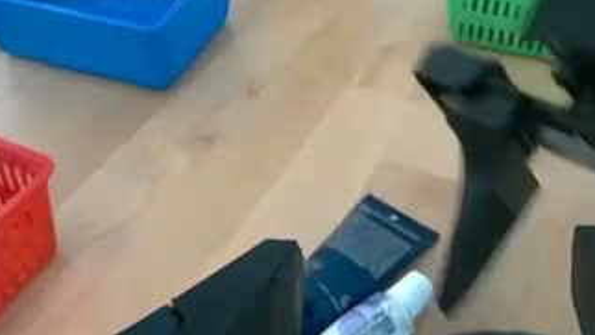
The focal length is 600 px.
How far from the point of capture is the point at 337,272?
26.7 centimetres

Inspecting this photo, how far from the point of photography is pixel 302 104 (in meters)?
0.378

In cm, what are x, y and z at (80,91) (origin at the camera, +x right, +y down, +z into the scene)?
(-13.6, -4.9, 40.0)

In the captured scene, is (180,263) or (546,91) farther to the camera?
(546,91)

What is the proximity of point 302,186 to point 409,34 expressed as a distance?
15.9 centimetres

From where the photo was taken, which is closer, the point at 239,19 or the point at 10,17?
the point at 10,17

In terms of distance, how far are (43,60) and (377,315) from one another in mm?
290

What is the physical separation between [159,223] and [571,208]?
0.218 meters

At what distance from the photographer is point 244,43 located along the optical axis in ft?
1.400

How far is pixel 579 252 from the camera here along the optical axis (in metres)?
0.097

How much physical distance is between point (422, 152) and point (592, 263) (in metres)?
0.255

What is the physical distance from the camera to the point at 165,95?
0.393 m

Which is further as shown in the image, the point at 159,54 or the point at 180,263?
the point at 159,54

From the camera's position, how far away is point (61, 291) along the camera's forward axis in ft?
0.978

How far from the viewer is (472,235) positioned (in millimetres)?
231

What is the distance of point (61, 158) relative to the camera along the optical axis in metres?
0.360

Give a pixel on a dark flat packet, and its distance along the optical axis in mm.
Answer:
[364,248], 284 mm

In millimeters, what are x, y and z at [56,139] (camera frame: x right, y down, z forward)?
(-139, -17, 370)
